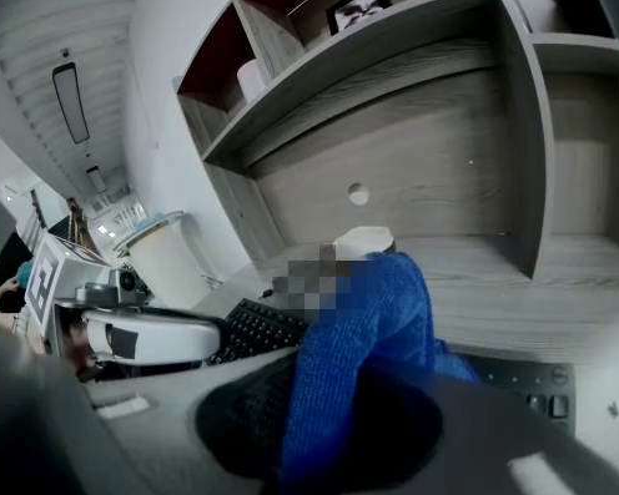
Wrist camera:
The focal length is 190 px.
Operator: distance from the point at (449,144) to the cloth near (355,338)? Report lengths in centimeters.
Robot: 35 centimeters
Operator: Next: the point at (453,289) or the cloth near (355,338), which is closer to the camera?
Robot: The cloth near (355,338)
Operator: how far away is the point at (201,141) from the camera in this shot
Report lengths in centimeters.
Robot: 44 centimeters
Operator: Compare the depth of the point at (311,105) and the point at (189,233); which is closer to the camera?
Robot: The point at (311,105)
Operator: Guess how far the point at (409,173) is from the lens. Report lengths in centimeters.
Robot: 31 centimeters
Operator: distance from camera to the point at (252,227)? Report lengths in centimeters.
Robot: 56 centimeters
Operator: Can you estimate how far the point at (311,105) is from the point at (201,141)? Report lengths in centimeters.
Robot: 31 centimeters
